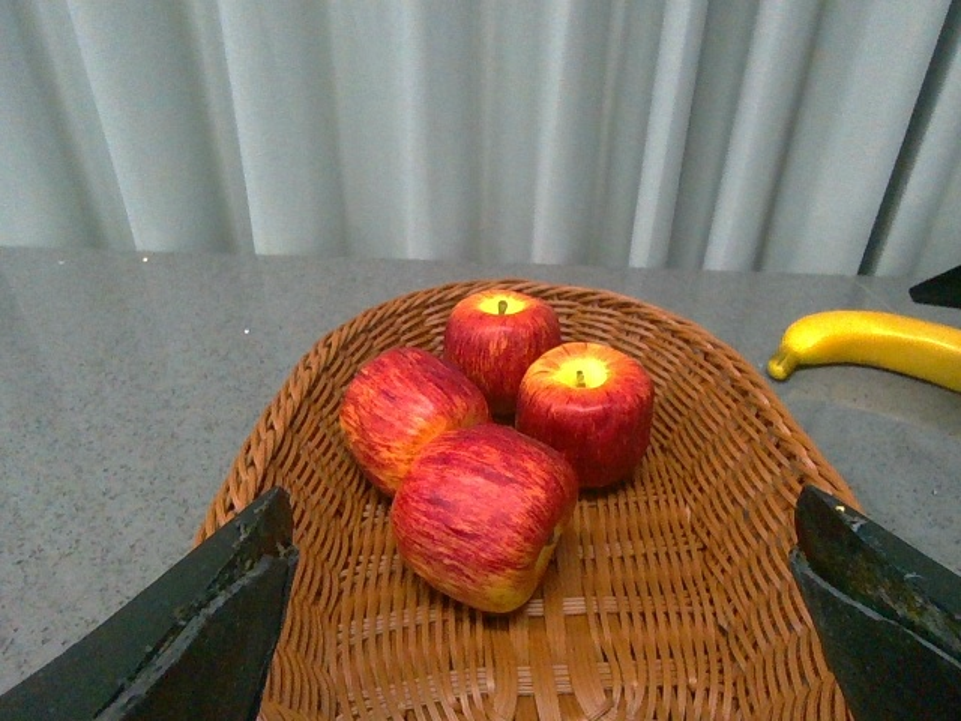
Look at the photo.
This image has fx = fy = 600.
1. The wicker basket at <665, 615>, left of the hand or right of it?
Right
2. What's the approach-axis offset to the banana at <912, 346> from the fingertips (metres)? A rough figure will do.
Approximately 0.30 m
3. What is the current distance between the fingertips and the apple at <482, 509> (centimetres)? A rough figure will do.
Approximately 12 cm
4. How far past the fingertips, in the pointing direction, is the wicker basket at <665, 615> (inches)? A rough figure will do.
Approximately 3 in
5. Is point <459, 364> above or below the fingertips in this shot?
Above
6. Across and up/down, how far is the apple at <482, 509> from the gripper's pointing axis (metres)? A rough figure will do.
0.01 m left and 0.08 m down
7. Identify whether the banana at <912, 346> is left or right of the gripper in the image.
Right
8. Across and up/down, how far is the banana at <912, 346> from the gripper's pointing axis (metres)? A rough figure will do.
0.30 m right and 0.13 m down
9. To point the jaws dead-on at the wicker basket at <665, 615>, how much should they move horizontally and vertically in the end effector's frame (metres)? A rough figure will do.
0.07 m right and 0.14 m down
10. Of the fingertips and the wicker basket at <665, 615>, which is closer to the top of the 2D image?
The fingertips
